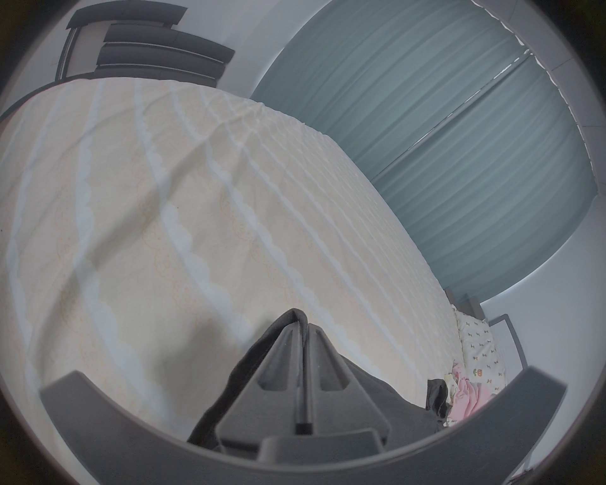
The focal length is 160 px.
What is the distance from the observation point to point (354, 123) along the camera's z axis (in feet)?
3.986

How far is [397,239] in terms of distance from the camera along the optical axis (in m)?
0.622

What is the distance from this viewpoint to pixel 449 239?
1.135 metres

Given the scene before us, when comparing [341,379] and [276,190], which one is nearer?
[341,379]

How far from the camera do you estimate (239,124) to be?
288 millimetres

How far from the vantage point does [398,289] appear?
35.2cm

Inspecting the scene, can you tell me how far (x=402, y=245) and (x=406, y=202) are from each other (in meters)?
0.822

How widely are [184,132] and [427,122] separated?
5.200ft

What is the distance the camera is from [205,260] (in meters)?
0.123

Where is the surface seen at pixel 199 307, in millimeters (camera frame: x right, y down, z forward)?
(-75, 47, 101)

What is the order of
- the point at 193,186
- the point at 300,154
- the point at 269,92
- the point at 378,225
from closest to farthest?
the point at 193,186, the point at 300,154, the point at 378,225, the point at 269,92

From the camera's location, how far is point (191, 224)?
0.127 m

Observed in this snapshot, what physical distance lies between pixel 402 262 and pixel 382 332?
34.4cm

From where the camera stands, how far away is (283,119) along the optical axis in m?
0.517

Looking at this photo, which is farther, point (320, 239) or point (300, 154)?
point (300, 154)

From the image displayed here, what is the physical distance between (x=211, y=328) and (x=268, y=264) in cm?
8.0

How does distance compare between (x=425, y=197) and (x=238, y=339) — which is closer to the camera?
(x=238, y=339)

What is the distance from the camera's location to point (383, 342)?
214mm

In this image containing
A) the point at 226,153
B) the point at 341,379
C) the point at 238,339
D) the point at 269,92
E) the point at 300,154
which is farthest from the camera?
the point at 269,92

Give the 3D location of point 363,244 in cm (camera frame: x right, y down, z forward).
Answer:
(13.3, 0.4, 34.6)

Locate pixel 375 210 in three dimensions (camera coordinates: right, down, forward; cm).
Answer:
(29.3, -12.8, 61.8)

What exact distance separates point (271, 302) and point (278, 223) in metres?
0.099

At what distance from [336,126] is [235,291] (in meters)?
1.654
